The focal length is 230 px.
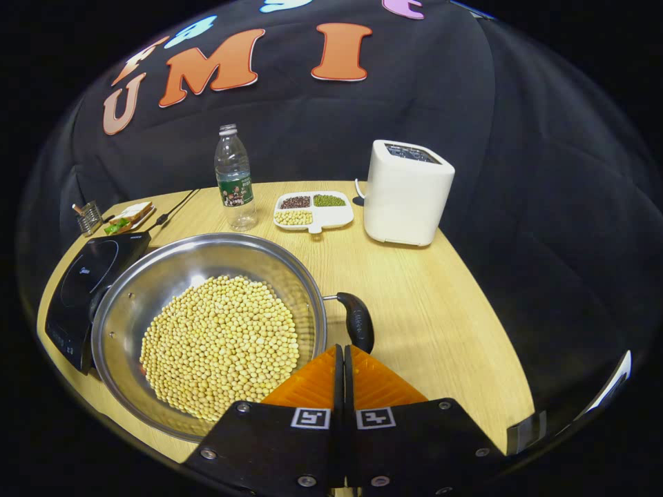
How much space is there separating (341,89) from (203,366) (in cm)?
74.9

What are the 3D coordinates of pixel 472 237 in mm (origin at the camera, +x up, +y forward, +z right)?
(49, 716, 532)

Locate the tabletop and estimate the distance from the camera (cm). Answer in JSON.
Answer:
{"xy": [436, 324], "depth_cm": 23.8}

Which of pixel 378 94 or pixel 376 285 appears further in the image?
pixel 378 94

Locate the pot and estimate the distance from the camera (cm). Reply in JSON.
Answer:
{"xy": [208, 331], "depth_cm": 21.1}

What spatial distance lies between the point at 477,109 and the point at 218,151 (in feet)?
2.580

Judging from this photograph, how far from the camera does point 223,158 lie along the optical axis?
0.303 metres

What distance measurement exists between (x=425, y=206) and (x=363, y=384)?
296 millimetres

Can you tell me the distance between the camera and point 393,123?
56.0cm

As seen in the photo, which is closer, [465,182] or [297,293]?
[297,293]

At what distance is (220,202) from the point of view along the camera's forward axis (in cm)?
50.5

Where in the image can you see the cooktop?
(84,290)

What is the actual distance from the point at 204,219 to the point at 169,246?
0.223 metres

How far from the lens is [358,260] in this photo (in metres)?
0.337

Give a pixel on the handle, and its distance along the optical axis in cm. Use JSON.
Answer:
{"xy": [357, 321], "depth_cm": 16.3}

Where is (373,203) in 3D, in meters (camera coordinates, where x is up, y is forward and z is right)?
(0.080, 0.340, 0.067)

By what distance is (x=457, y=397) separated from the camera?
0.152 meters

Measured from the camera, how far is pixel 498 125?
47.4 centimetres

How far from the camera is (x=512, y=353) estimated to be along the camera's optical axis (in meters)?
0.184

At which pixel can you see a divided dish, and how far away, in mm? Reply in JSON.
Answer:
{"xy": [313, 210], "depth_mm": 431}

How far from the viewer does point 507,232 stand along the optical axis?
1.884ft

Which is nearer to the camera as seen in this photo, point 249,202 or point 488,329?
point 488,329
